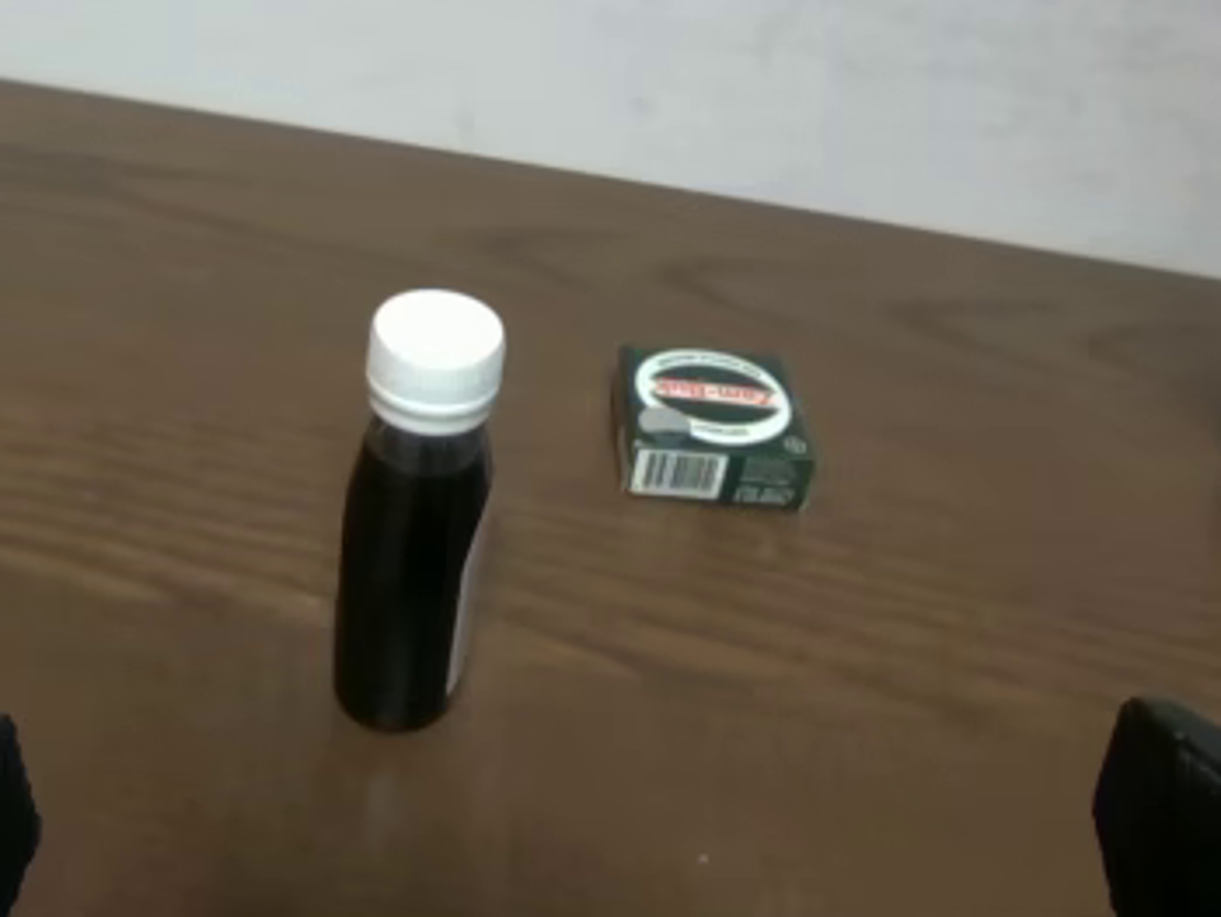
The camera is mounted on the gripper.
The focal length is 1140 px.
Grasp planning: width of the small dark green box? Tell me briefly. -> I'd put it at 6.6 cm.
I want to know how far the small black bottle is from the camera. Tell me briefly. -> 25.8 cm.
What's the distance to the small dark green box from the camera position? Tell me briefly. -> It's about 38.1 cm away.
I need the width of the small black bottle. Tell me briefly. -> It measures about 3.2 cm.
